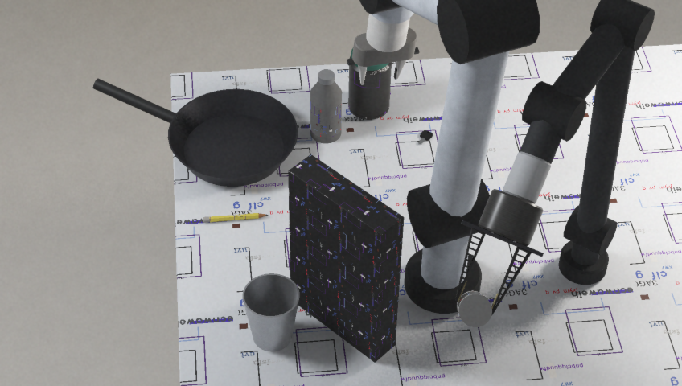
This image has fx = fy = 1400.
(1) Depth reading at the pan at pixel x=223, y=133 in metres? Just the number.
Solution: 2.64
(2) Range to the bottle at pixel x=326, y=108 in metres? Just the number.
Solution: 2.57
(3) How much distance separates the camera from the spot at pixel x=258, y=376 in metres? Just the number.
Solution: 2.26
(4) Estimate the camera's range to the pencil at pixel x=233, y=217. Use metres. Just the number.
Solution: 2.49
